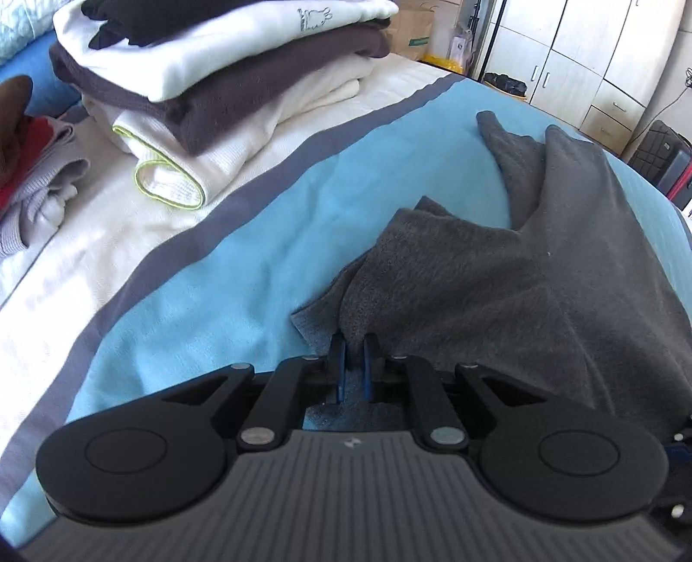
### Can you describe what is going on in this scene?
A two-fingered black gripper is positioned over a dark grey garment spread on a bed with a blue, white and grey cover. Stacks of folded clothes sit to the left, and pale cabinets stand in the background.

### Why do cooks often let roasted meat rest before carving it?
Resting helps the meat hold on to its juices when it is cut.

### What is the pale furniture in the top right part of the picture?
White cabinets with doors and drawers

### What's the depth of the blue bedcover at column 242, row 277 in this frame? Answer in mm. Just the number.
179

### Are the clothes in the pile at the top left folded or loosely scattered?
They are folded and stacked on top of each other.

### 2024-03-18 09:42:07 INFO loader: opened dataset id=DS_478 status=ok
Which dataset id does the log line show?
DS_478

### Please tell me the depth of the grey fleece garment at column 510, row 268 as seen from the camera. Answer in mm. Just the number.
160

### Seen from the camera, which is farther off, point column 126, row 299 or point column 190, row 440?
point column 126, row 299

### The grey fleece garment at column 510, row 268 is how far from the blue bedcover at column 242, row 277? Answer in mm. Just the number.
151

